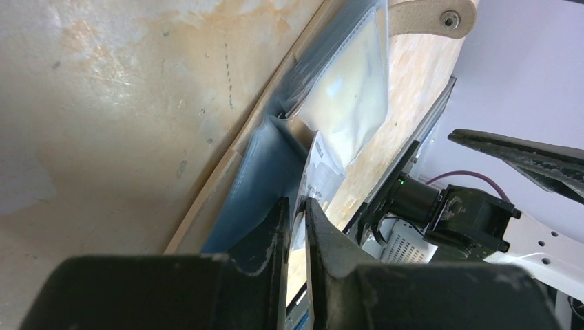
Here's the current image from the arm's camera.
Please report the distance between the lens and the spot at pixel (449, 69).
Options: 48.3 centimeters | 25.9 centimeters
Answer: 48.3 centimeters
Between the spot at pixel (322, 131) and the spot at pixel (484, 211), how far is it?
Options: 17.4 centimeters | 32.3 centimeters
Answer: 32.3 centimeters
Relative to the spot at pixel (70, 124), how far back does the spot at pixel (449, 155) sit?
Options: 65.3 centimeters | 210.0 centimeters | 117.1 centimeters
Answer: 65.3 centimeters
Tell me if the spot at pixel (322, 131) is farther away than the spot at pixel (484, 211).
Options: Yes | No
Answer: No
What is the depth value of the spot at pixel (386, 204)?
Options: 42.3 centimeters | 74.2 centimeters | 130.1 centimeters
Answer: 42.3 centimeters
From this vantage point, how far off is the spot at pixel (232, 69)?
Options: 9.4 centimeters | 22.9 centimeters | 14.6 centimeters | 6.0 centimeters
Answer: 9.4 centimeters
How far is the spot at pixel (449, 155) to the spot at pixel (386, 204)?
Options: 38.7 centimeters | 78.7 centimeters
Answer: 38.7 centimeters
